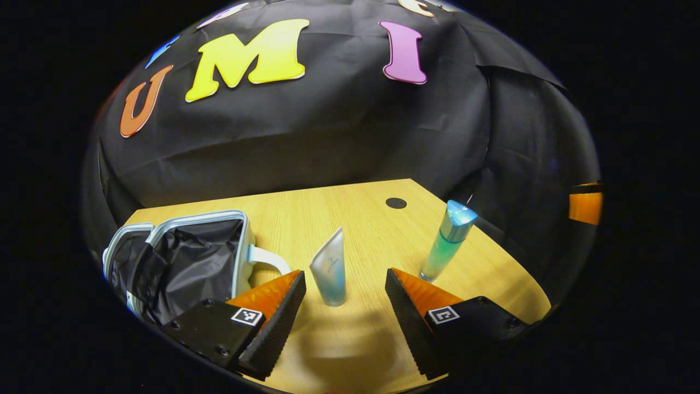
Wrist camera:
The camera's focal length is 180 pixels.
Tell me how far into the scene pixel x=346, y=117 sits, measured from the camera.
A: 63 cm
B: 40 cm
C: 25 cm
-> B
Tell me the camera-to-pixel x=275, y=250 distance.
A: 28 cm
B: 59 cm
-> A
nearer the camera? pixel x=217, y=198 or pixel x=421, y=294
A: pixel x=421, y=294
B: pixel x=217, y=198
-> A
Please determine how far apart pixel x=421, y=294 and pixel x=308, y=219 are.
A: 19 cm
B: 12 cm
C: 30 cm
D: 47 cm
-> C
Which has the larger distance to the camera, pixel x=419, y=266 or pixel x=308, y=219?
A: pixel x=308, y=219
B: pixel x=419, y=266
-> A
